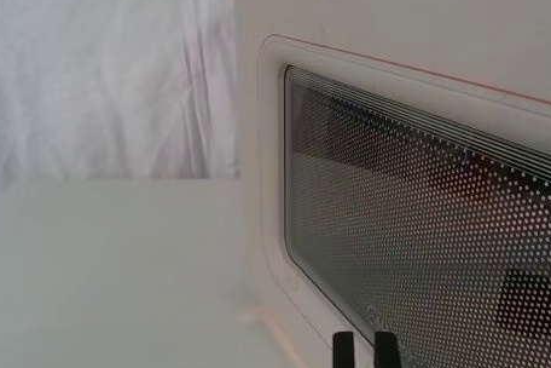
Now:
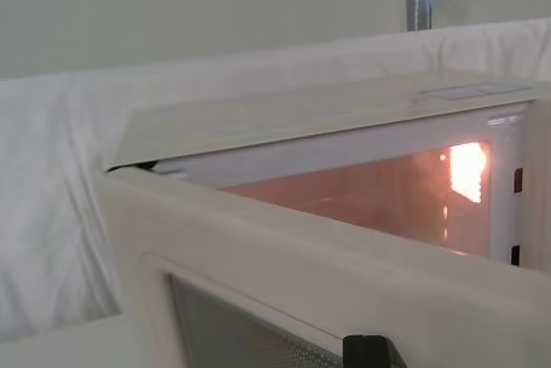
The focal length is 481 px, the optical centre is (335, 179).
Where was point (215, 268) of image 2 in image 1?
[352, 22]
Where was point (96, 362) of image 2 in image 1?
[185, 210]
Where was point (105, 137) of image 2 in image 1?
[227, 2]
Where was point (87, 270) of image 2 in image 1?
[189, 134]
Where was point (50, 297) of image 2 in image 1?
[152, 152]
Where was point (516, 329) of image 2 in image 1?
out of view
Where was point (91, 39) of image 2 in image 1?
out of view
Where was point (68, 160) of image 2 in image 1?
[189, 19]
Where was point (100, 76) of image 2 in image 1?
out of view
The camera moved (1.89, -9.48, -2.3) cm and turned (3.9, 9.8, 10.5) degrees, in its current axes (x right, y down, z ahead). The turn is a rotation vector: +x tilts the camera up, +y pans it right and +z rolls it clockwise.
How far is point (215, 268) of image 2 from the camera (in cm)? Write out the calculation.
Same point in image 1: (352, 22)
Lens distortion: small
With the camera's turn undone = (352, 22) rotated by (-3.9, -9.8, -10.5) degrees = (244, 63)
Shift in y = 63 - 268 = -205 px
Pixels from centre = 63 - 179 = -116 px
Depth = (focal length · move down - pixels from centre · move ahead) / shift = (481 · (-9.48) - (-116) · (-2.3)) / (-205) = (-4559.88 - 266.8) / (-205) = -4826.68 / (-205) = 23.5 cm
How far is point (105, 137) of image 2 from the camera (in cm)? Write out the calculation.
Same point in image 1: (227, 2)
Lens distortion: small
With the camera's turn undone = (227, 2) rotated by (-3.9, -9.8, -10.5) degrees = (111, 60)
Shift in y = 60 - 137 = -77 px
Pixels from centre = 60 - 179 = -119 px
Depth = (focal length · move down - pixels from centre · move ahead) / shift = (481 · (-9.48) - (-119) · (-2.3)) / (-77) = (-4559.88 - 273.7) / (-77) = -4833.58 / (-77) = 62.8 cm
